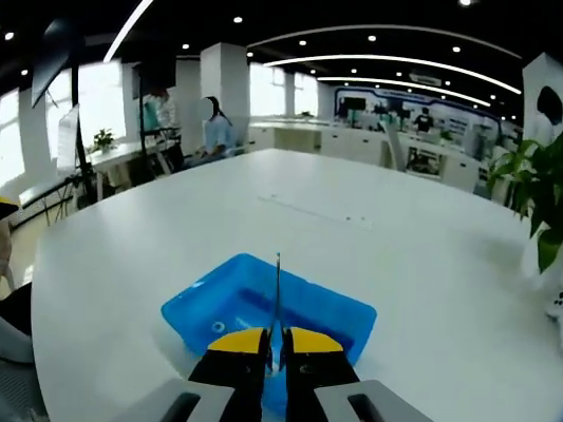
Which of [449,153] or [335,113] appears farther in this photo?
[335,113]

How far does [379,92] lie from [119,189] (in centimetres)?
592.7

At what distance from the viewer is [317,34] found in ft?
10.580

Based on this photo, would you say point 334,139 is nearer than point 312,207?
No

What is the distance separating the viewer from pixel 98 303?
215 millimetres

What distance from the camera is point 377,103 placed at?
486.9 cm

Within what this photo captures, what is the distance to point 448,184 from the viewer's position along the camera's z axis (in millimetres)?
1908

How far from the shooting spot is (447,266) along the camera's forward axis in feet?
0.975

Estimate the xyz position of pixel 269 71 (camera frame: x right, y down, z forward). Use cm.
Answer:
(-27.1, -363.0, 497.0)

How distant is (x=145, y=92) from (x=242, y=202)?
4.997 feet

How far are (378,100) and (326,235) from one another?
19.329ft

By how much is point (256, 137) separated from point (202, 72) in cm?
193.0

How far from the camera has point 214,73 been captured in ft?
10.906

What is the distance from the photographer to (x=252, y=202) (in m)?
0.528

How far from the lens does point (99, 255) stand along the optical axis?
0.312 m

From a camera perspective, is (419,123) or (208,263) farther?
(419,123)

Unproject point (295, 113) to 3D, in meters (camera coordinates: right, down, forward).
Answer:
(0.389, -2.686, 5.727)
